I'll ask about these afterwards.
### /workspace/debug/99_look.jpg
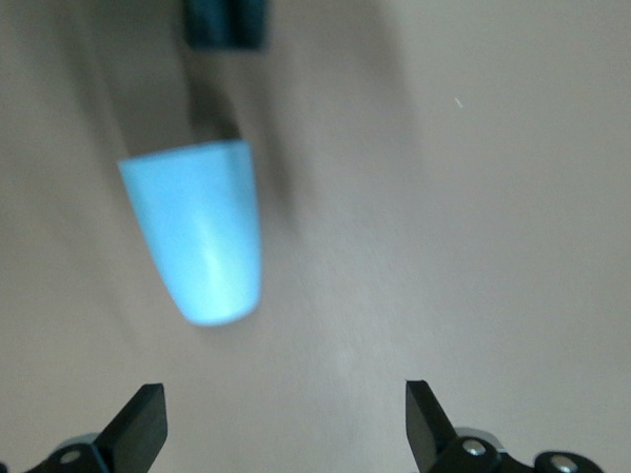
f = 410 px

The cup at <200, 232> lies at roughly 21.7 cm from the camera.
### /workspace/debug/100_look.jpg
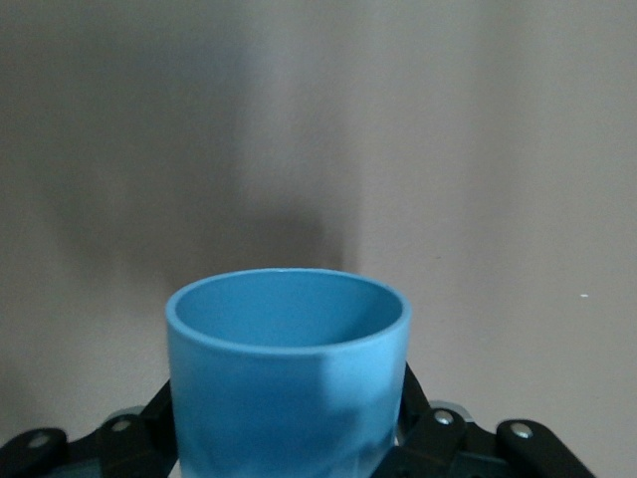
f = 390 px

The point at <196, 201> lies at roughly 19.1 cm from the camera.
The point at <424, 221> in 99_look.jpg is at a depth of 30.4 cm.
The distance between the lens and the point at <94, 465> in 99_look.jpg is 9.9 cm.
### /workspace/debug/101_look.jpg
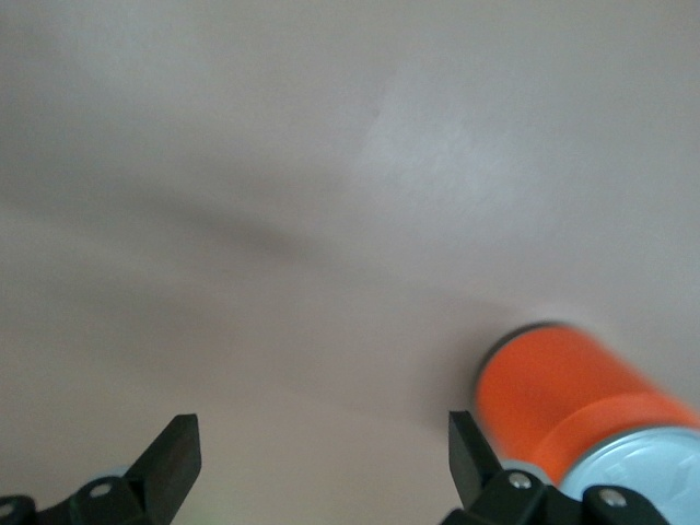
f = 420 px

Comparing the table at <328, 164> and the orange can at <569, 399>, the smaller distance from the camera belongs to the orange can.
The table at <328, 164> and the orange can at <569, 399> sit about 34.3 cm from each other.
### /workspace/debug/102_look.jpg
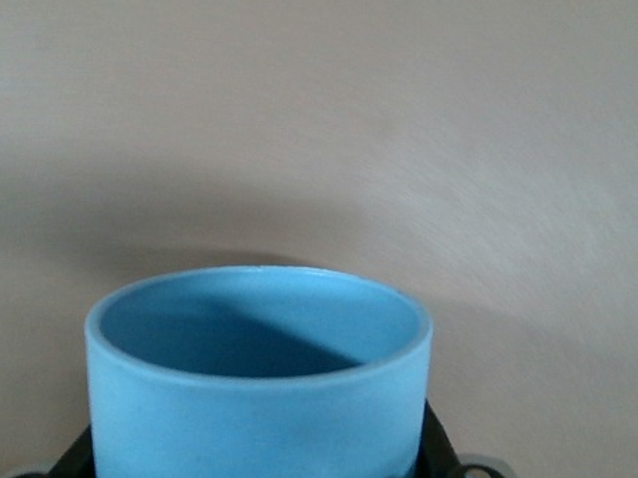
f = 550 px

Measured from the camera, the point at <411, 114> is 20.1 cm away.
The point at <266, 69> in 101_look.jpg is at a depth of 45.6 cm.
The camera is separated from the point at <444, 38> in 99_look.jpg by 28.0 cm.
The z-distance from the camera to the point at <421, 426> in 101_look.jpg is 56.5 cm.
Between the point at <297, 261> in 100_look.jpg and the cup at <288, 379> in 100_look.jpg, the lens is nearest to the cup at <288, 379> in 100_look.jpg.
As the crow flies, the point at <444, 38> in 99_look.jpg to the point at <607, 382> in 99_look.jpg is 31.5 cm.
